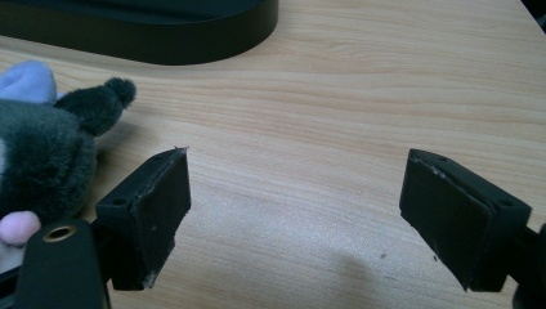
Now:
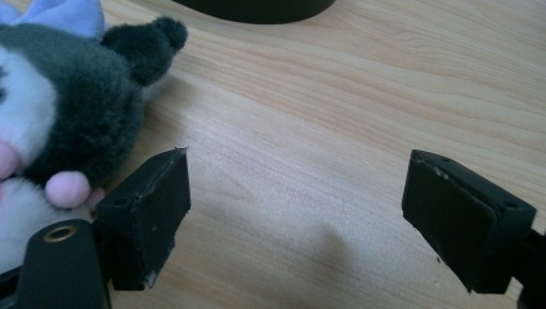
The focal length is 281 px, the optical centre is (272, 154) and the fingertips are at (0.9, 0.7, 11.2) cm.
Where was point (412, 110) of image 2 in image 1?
[350, 106]
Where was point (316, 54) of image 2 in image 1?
[255, 77]
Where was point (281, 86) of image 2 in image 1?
[224, 109]
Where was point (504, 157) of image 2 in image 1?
[445, 132]
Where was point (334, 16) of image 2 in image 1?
[271, 44]
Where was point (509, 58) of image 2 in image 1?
[442, 48]
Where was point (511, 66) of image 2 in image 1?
[445, 54]
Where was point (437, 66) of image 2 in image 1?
[371, 66]
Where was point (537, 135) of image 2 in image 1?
[477, 108]
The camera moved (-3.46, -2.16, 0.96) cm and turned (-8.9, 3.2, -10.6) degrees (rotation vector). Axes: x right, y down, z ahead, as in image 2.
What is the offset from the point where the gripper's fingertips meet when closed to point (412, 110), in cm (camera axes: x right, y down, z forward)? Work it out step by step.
Match in image 1: (350, 106)
Lens distortion: small
With the camera's turn undone = (350, 106) rotated by (8.9, -3.2, 10.6) degrees = (348, 75)
Disparity in x = 348 − 412 = -64 px
Pixels from centre = 348 − 272 = 76 px
Depth = (focal length × move right − pixels from centre × move ahead) / disparity = (281 × (-3.46) − 76 × 0.96) / (-64) = (-972.26 − 72.96) / (-64) = -1045.22 / (-64) = 16.3 cm
Right of the camera = (x − centre x) × depth / focal length = (412 − 272) × 16.3 / 281 = 8.1 cm
Down from the camera = (y − centre y) × depth / focal length = (110 − 154) × 16.3 / 281 = -2.6 cm
Offset = (right, down, depth) − fingertips = (8.1, -2.6, 16.3) − (0.9, 0.7, 11.2) = (7.2, -3.3, 5.1) cm
Is that point where the fingertips would close? no
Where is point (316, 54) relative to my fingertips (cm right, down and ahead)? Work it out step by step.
Match in image 1: (255, 77)
Lens distortion: small
With the camera's turn undone = (255, 77) rotated by (8.9, -3.2, 10.6) degrees = (257, 24)
Disparity in x = 257 − 316 = -59 px
Pixels from centre = 257 − 272 = -15 px
Depth = (focal length × move right − pixels from centre × move ahead) / disparity = (281 × (-3.46) − (-15) × 0.96) / (-59) = (-972.26 − (-14.4)) / (-59) = -957.86 / (-59) = 16.2 cm
Right of the camera = (x − centre x) × depth / focal length = (316 − 272) × 16.2 / 281 = 2.5 cm
Down from the camera = (y − centre y) × depth / focal length = (54 − 154) × 16.2 / 281 = -5.8 cm
Offset = (right, down, depth) − fingertips = (2.5, -5.8, 16.2) − (0.9, 0.7, 11.2) = (1.6, -6.5, 5.0) cm
Is that point where the fingertips would close? no
